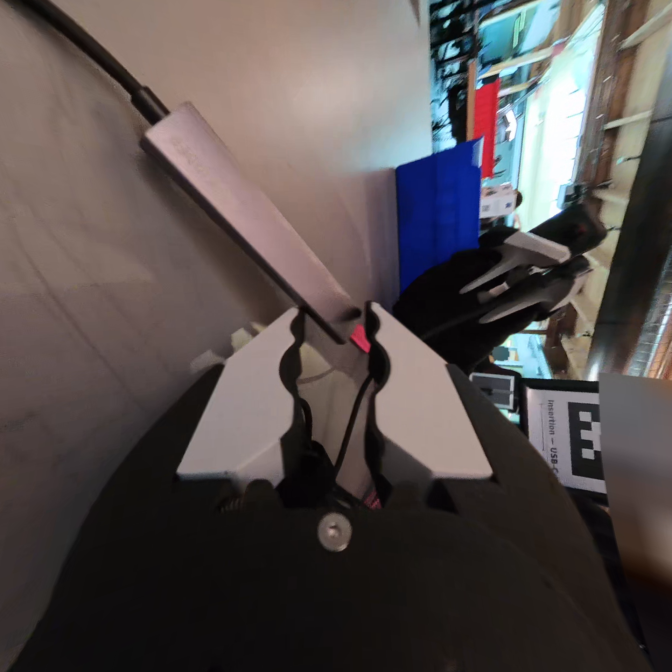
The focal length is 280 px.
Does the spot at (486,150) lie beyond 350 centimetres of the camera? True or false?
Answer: False
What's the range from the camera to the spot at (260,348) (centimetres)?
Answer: Around 10.1 centimetres
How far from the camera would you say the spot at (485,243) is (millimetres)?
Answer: Around 244 millimetres
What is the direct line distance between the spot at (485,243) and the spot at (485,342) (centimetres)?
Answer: Around 9.6 centimetres
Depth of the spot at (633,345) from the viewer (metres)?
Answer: Around 3.769 metres
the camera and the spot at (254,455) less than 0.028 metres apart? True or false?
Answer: False
